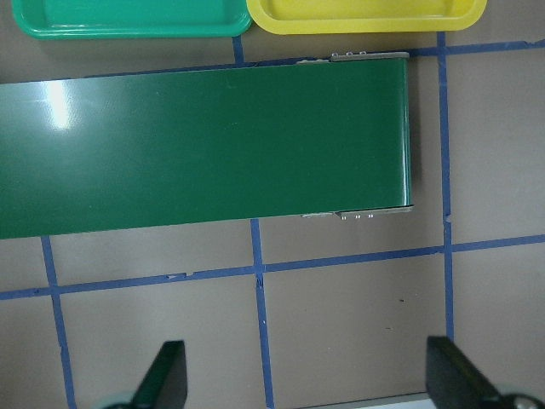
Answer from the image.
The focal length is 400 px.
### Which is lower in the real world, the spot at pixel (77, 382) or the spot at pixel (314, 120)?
the spot at pixel (77, 382)

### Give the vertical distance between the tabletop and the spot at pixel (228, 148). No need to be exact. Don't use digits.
seven centimetres

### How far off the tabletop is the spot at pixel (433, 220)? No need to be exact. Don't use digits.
zero centimetres

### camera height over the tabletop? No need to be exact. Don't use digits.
forty-seven centimetres

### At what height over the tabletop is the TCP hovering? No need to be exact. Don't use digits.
thirty-two centimetres

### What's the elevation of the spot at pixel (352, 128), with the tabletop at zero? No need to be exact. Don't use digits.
seven centimetres

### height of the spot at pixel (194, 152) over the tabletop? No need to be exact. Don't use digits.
seven centimetres

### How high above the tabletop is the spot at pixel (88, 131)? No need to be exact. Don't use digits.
seven centimetres

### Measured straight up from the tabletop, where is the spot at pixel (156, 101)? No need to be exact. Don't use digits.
seven centimetres

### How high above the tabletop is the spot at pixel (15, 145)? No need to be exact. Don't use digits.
seven centimetres

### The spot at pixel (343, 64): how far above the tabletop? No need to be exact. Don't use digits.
seven centimetres

